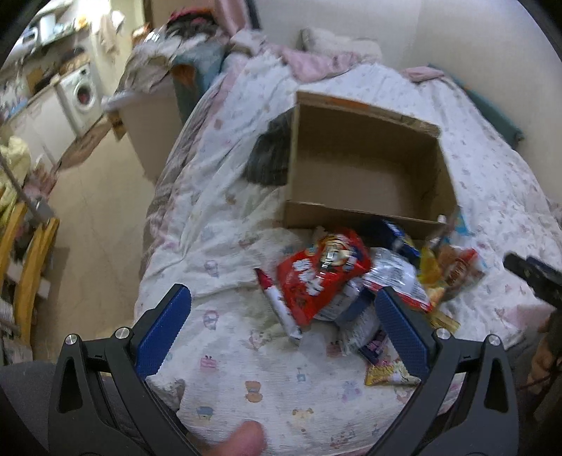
Q: Depth to point [381, 231], please. Give it in millimeters. Roughly is fine.
A: 254
Q: How far back from the lens is point [400, 203]? Give it in millimeters. Roughly is fine.
A: 366
Q: Looking at this photo, what's the depth of point [415, 286]? Give it in millimeters. Roughly is fine.
A: 199
